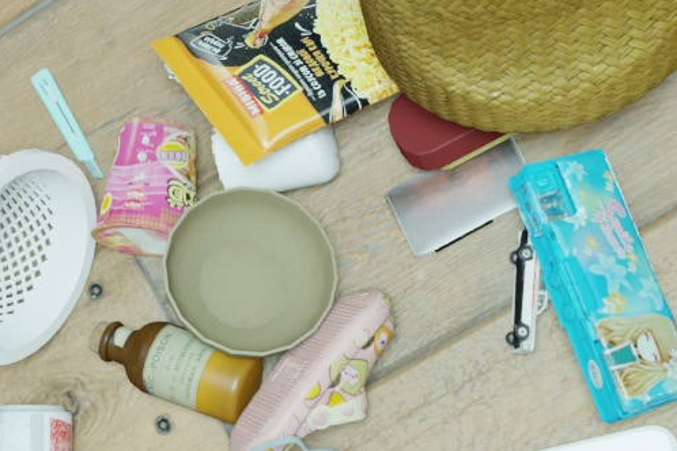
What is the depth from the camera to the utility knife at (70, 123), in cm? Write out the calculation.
Opposite edges: (37, 71), (95, 179)
True span across the line of sight ≈ 11.8 cm
Span in pixels = √((95 − 37)² + (179 − 71)²) = 123 px
Focal length ≈ 1250 px
Distance = focal length × true span / span in pixels = 1250 × 11.8 / 123 = 119.9 cm
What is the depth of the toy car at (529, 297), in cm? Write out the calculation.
Opposite edges: (523, 226), (518, 353)
True span across the line of sight ≈ 11.0 cm
Span in pixels = √((523 − 518)² + (353 − 226)²) = 127 px
Distance = focal length × true span / span in pixels = 1250 × 11.0 / 127 = 108.3 cm
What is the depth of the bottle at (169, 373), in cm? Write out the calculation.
Opposite edges: (99, 333), (254, 395)
True span across the line of sight ≈ 15.1 cm
Span in pixels = √((254 − 99)² + (395 − 333)²) = 167 px
Distance = focal length × true span / span in pixels = 1250 × 15.1 / 167 = 113.0 cm
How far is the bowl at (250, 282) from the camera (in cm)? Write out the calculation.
Opposite edges: (164, 270), (337, 270)
True span across the line of sight ≈ 15.2 cm
Span in pixels = 337 − 164 = 173 px
Distance = focal length × true span / span in pixels = 1250 × 15.2 / 173 = 109.8 cm
